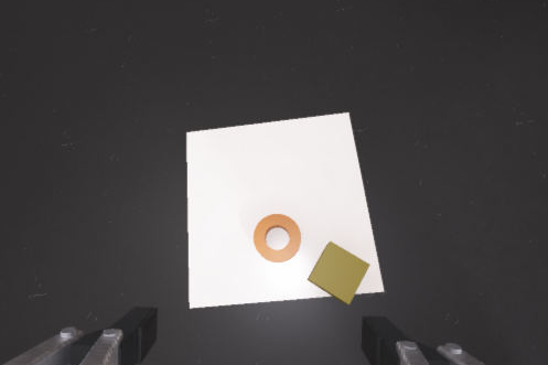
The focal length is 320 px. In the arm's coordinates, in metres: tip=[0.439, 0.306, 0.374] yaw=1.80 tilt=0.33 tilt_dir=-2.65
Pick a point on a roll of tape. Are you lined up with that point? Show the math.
Roll of tape: pixel (285, 225)
Going straight down, the gripper lands at: (279, 300)
Gap right in the image ≈ 0.007 m
Gap up in the image ≈ 0.094 m
Image right, in the arm's axes = (cos(yaw), sin(yaw)) = (cos(1.80), sin(1.80)) = (-0.227, 0.974)
Image up, in the arm's axes = (-sin(yaw), cos(yaw)) = (-0.974, -0.227)
Move = gap right × image right + gap up × image up = 0.007 × (-0.227, 0.974) + 0.094 × (-0.974, -0.227) = (-0.093, -0.015) m
Target = tip + move = (0.439, 0.306) + (-0.093, -0.015) = (0.346, 0.291) m
Distance to move = √((-0.093)² + (-0.015)²) = 0.094 m
Lined up (within 0.02 m)? 0.094 ≥ 0.02, so no
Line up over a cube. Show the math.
Cube: pixel (339, 272)
Going straight down, the gripper lands at: (279, 300)
Gap right in the image ≈ 0.070 m
Gap up in the image ≈ 0.034 m
Image right, in the arm's axes = (cos(yaw), sin(yaw)) = (cos(1.80), sin(1.80)) = (-0.227, 0.974)
Image up, in the arm's axes = (-sin(yaw), cos(yaw)) = (-0.974, -0.227)
Move = gap right × image right + gap up × image up = 0.070 × (-0.227, 0.974) + 0.034 × (-0.974, -0.227) = (-0.049, 0.060) m
Target = tip + move = (0.439, 0.306) + (-0.049, 0.060) = (0.390, 0.366) m
Distance to move = √((-0.049)² + 0.060²) = 0.077 m
Lined up before moving (within 0.02 m)? 0.077 ≥ 0.02, so no
